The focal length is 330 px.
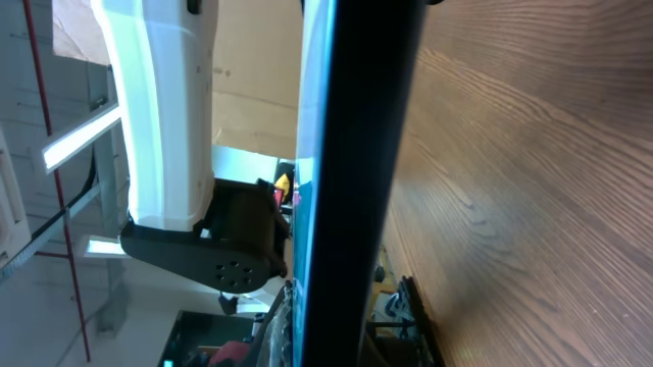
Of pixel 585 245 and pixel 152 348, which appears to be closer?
pixel 585 245

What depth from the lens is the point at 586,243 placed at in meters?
0.297

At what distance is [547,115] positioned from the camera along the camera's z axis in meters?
0.368

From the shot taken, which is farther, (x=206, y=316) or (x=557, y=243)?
(x=206, y=316)

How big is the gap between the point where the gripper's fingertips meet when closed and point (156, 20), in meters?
0.176

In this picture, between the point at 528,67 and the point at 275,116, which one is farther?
the point at 275,116

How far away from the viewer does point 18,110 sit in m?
3.431

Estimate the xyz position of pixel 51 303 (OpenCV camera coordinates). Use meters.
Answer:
(-3.367, 1.505, 4.053)

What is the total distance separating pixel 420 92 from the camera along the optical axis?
0.735 m

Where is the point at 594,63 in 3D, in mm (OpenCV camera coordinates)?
(265, -116, 321)

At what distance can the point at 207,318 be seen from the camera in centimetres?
457.4

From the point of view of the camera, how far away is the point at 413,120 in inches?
29.45

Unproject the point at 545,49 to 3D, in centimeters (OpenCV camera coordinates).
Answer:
(26.1, -15.6, 38.6)

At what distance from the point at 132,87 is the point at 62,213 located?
4580mm

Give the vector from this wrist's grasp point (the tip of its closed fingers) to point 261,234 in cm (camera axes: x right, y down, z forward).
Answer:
(-5.6, 1.3, 20.5)

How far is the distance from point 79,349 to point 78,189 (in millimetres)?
2268

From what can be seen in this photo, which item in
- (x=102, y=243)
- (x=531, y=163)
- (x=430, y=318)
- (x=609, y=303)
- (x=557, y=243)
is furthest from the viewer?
(x=102, y=243)

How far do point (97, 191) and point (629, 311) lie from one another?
4.742 meters

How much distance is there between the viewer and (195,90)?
0.212 meters

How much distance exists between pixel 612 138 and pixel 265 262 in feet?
1.065

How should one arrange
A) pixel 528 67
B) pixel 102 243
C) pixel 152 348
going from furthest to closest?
pixel 152 348 → pixel 102 243 → pixel 528 67

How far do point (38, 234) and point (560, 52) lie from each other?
458.1 centimetres

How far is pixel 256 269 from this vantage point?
28.6 cm

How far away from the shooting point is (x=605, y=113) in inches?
11.83

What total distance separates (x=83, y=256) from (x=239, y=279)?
474.5cm

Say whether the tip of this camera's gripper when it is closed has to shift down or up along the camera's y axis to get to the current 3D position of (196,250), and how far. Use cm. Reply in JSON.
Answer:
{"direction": "down", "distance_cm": 2.2}

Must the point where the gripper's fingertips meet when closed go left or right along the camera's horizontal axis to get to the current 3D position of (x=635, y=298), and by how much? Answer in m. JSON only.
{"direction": "right", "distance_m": 0.239}
